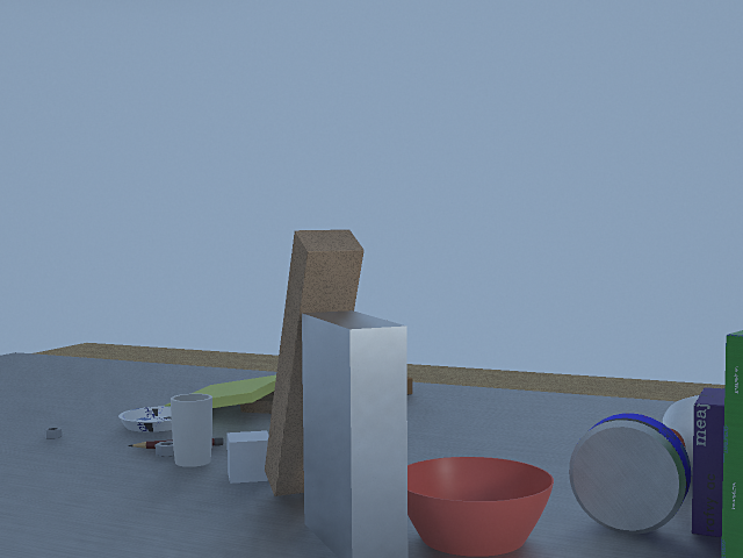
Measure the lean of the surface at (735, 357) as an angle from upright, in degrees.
0
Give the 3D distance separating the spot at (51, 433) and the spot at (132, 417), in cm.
10.0
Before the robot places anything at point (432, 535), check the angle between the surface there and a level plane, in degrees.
61
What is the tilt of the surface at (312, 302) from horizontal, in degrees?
65
